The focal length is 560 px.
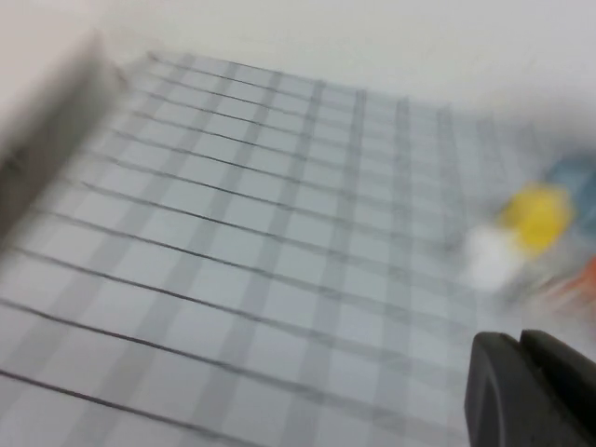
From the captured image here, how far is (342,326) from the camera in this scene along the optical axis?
1.164 feet

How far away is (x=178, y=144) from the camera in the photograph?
18.74 inches

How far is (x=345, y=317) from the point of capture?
1.186ft

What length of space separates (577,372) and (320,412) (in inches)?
8.79

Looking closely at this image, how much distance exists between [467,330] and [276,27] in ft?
1.270

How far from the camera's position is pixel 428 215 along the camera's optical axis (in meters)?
0.476

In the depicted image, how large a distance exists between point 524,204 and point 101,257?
0.340 m

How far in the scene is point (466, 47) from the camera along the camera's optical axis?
0.625 meters

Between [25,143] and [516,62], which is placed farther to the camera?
[516,62]

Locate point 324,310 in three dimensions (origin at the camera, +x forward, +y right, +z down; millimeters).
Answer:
(362, 16, 52)

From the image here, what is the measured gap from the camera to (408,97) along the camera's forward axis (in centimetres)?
65.7

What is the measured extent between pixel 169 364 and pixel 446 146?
0.389 m

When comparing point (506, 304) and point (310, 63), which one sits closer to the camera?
point (506, 304)

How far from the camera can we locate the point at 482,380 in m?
0.107

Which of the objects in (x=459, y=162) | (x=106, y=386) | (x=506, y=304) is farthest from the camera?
(x=459, y=162)

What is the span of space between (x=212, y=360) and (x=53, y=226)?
0.144 meters

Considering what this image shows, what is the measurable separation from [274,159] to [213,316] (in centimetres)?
19.4

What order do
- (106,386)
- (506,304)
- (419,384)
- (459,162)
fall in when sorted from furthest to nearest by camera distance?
(459,162) → (506,304) → (419,384) → (106,386)

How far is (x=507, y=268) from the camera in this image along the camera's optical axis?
16.28 inches

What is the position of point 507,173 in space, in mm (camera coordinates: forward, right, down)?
(567, 207, -55)

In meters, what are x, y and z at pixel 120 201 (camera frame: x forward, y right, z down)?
(0.399, -0.126, -0.019)

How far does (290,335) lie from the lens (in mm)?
338

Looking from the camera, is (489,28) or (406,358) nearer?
(406,358)
